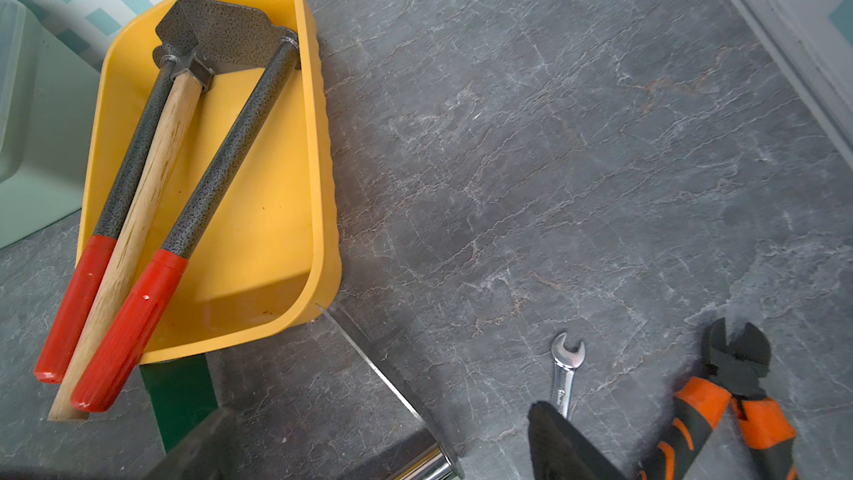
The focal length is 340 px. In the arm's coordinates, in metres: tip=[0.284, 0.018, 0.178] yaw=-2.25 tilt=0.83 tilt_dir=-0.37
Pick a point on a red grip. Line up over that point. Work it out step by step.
Red grip: at (116, 358)
Going straight down, the gripper lands at: (452, 393)
Gap right in the image ≈ -0.218 m
Gap up in the image ≈ 0.020 m
Image right, in the arm's axes = (cos(yaw), sin(yaw)) = (cos(-2.25), sin(-2.25)) = (-0.628, -0.778)
Image up, in the arm's axes = (-sin(yaw), cos(yaw)) = (0.778, -0.628)
Move = gap right × image right + gap up × image up = -0.218 × (-0.628, -0.778) + 0.020 × (0.778, -0.628) = (0.152, 0.157) m
Goal = tip + move = (0.284, 0.018) + (0.152, 0.157) = (0.436, 0.175) m
Distance to move = √(0.152² + 0.157²) = 0.219 m
Lined up already (within 0.02 m)? 0.219 ≥ 0.02, so no
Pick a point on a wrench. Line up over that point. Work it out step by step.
Wrench: at (568, 360)
Going straight down, the gripper lands at: (452, 393)
Gap right in the image ≈ 0.079 m
Gap up in the image ≈ 0.021 m
Image right, in the arm's axes = (cos(yaw), sin(yaw)) = (cos(-2.25), sin(-2.25)) = (-0.628, -0.778)
Image up, in the arm's axes = (-sin(yaw), cos(yaw)) = (0.778, -0.628)
Move = gap right × image right + gap up × image up = 0.079 × (-0.628, -0.778) + 0.021 × (0.778, -0.628) = (-0.033, -0.075) m
Goal = tip + move = (0.284, 0.018) + (-0.033, -0.075) = (0.251, -0.057) m
Distance to move = √((-0.033)² + (-0.075)²) = 0.082 m
Lined up already (within 0.02 m)? 0.082 ≥ 0.02, so no
